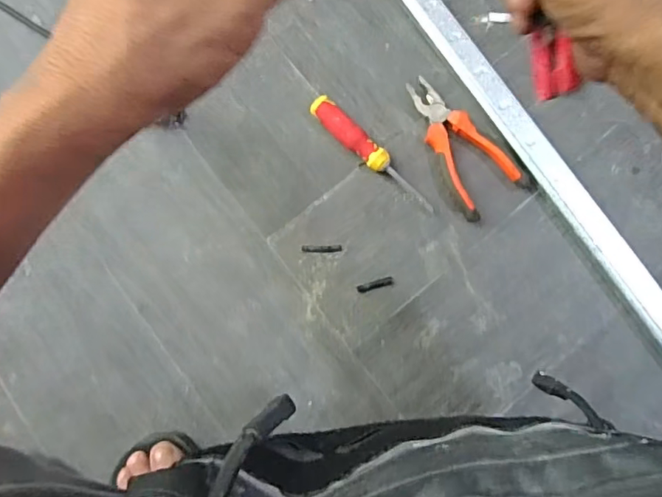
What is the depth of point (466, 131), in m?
0.609
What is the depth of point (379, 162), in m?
0.600
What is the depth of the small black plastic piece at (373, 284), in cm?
59.5
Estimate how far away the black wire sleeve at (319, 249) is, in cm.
60.4
